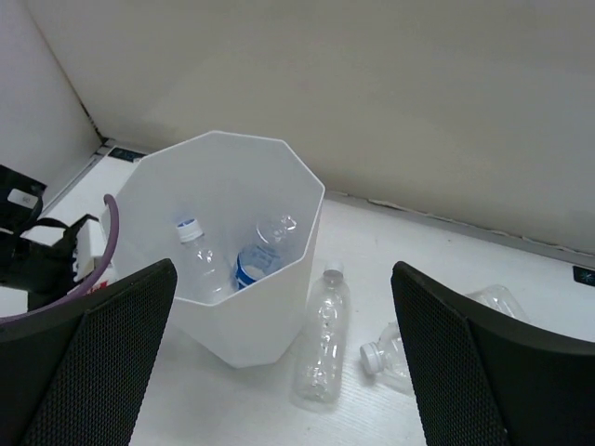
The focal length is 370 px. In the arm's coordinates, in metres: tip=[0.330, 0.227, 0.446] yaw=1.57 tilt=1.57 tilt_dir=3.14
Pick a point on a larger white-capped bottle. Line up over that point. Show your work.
Larger white-capped bottle: pixel (319, 366)
Spot straight below the gripper: (310, 442)
Gap right in the image ~ 0.015 m
Gap up in the image ~ 0.098 m
Image right, in the arm's axes = (cos(yaw), sin(yaw)) = (cos(1.57), sin(1.57)) = (0.001, 1.000)
Image up, in the arm's axes = (-sin(yaw), cos(yaw)) = (-1.000, 0.001)
Move = gap right * image right + gap up * image up = 0.015 * (0.001, 1.000) + 0.098 * (-1.000, 0.001) = (-0.098, 0.015) m
New position = tip + move = (0.330, 0.227) + (-0.098, 0.015) = (0.232, 0.242) m
Distance to move = sqrt((-0.098)**2 + 0.015**2) = 0.099 m
Already lined up (within 0.02 m)? 0.099 >= 0.02, so no
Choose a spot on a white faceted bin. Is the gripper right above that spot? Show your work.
White faceted bin: pixel (224, 180)
Spot straight below the gripper: (310, 442)
Gap right in the image ~ -0.096 m
Gap up in the image ~ 0.253 m
Image right, in the arm's axes = (cos(yaw), sin(yaw)) = (cos(1.57), sin(1.57)) = (0.001, 1.000)
Image up, in the arm's axes = (-sin(yaw), cos(yaw)) = (-1.000, 0.001)
Move = gap right * image right + gap up * image up = -0.096 * (0.001, 1.000) + 0.253 * (-1.000, 0.001) = (-0.253, -0.096) m
New position = tip + move = (0.330, 0.227) + (-0.253, -0.096) = (0.077, 0.131) m
Distance to move = sqrt((-0.253)**2 + (-0.096)**2) = 0.271 m
Lined up (within 0.02 m)? 0.271 >= 0.02, so no
